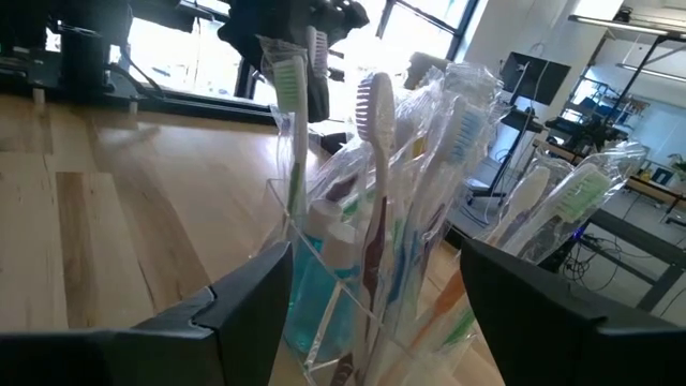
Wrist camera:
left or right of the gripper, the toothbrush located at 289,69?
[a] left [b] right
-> a
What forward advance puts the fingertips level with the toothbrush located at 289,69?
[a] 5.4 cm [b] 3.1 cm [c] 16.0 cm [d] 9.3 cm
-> d
